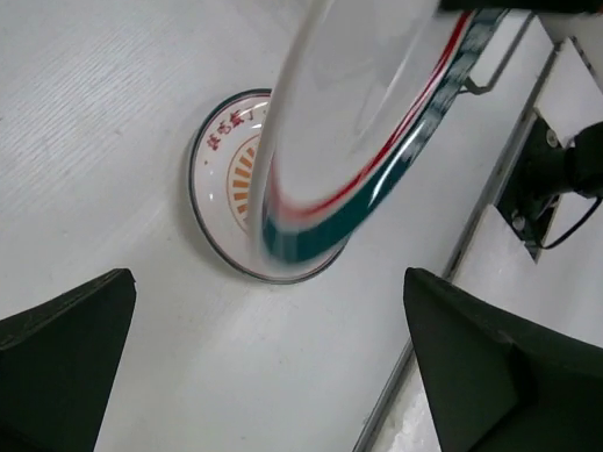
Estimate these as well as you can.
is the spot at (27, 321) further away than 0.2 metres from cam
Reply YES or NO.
NO

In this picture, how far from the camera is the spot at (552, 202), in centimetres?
70.1 centimetres

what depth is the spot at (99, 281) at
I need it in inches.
5.0 inches

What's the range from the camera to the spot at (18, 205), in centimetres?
30.7 centimetres

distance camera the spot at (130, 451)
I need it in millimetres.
333 millimetres

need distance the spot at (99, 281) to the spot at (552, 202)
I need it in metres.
0.724 metres

